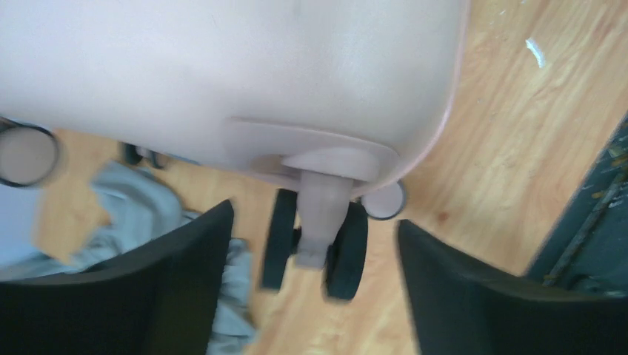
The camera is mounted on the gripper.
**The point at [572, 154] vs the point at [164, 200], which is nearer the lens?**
the point at [572, 154]

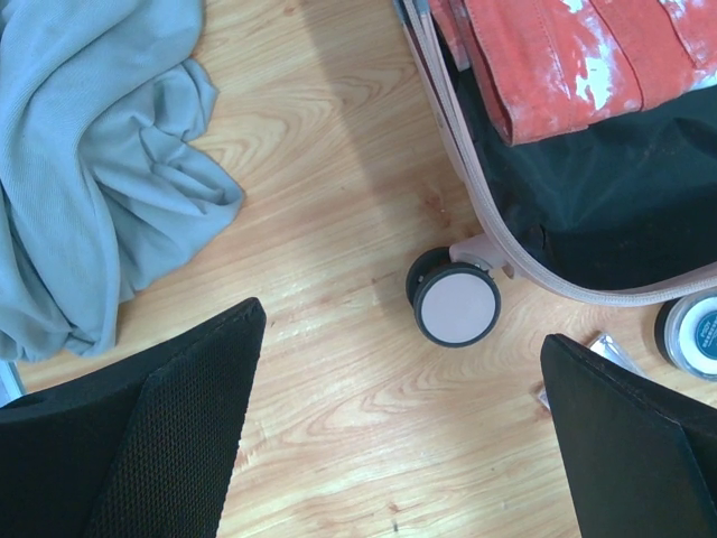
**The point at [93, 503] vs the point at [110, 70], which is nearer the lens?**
the point at [93, 503]

